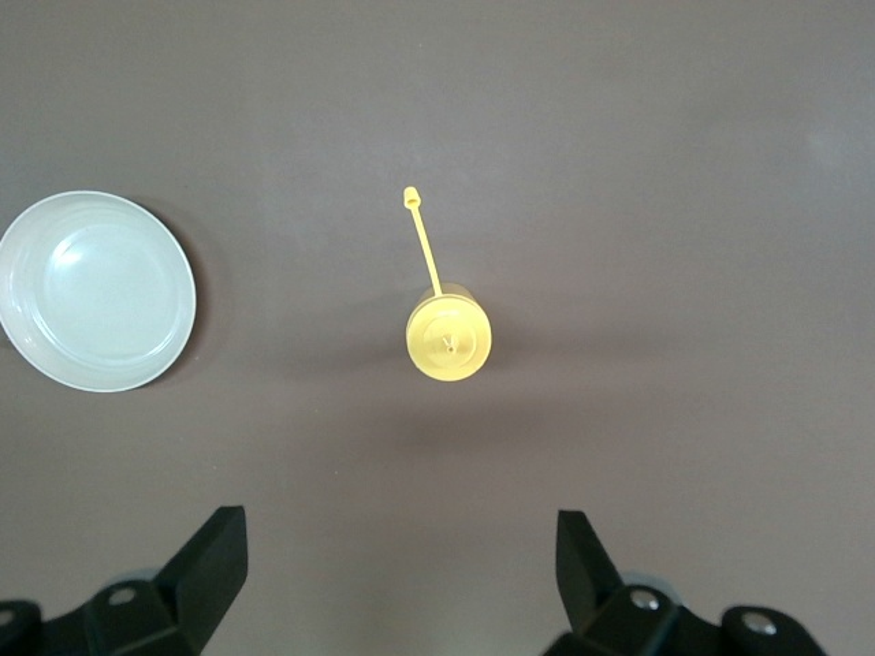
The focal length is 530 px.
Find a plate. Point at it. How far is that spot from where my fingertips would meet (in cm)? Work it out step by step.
Where the fingertips would meet: pixel (405, 522), depth ≈ 16.4 cm
Plate: pixel (99, 304), depth ≈ 53.5 cm
Ahead = object depth - fingertip depth = 53.5 - 16.4 = 37.1 cm
Right of the fingertips ≈ -33.7 cm
Down from the fingertips ≈ -8.6 cm
Distance = √(ahead² + right² + down²) = √(37.1² + (-33.7)² + (-8.6)²) = 50.9 cm
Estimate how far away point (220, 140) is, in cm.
51.6
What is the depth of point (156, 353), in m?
0.539
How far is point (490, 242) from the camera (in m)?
0.532
